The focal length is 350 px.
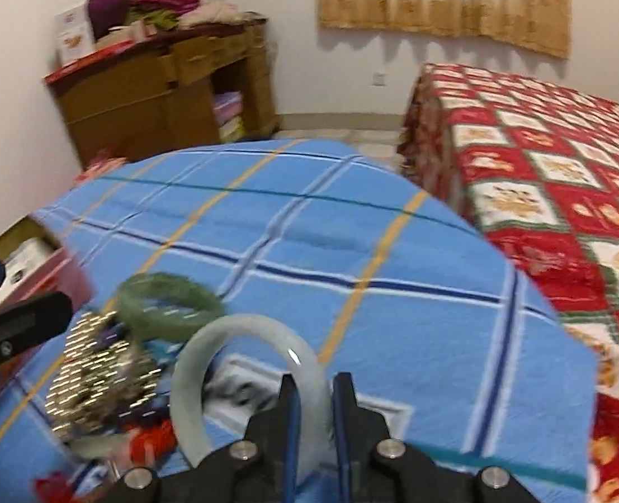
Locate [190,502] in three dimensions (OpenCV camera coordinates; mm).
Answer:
(-24, 49, 52)

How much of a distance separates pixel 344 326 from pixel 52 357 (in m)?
0.198

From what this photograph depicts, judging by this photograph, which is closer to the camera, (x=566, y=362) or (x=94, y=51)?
(x=566, y=362)

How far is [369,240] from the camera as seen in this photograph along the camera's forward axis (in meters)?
0.212

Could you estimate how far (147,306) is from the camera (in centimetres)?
15.7

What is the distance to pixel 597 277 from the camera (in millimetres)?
182

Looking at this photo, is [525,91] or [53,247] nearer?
[53,247]

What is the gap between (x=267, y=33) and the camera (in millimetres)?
1842

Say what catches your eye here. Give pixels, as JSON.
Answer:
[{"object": "pale bangle", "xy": [248, 390]}]

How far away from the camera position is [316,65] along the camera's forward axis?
6.396 ft

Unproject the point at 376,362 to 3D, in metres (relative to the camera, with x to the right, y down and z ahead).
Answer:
(0.030, 0.049, 0.144)

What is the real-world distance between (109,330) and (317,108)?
2.216m

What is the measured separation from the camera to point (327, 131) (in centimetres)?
214.7

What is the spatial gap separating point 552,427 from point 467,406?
0.121 ft

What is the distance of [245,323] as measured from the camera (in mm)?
128

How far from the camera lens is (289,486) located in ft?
0.205

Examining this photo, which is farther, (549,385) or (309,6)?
(309,6)

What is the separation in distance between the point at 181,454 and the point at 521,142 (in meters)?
0.502
